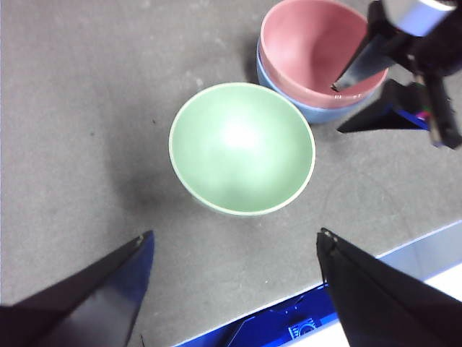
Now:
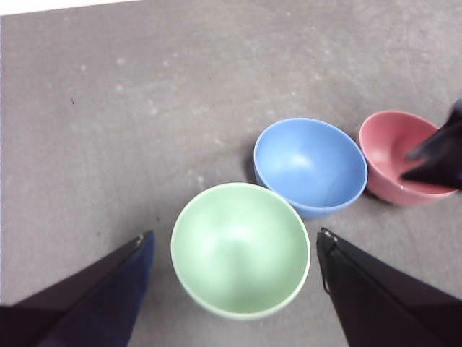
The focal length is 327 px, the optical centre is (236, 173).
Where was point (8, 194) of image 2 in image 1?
out of view
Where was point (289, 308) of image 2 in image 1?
[288, 211]
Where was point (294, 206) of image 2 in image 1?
[300, 108]
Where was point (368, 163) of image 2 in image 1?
hidden
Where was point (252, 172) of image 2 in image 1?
[254, 74]
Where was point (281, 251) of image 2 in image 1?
[284, 155]
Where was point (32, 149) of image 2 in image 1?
[14, 42]
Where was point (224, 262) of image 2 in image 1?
[224, 166]
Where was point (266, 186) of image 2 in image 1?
[271, 86]
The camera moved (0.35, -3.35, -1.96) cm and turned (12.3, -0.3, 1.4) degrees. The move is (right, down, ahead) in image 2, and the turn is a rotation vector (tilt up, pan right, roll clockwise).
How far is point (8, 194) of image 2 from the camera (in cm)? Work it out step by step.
In image 1: out of view, so can't triangulate
Depth ≈ 44.0 cm
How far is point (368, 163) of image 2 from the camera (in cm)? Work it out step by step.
In image 1: hidden, so can't triangulate
Depth ≈ 43.5 cm
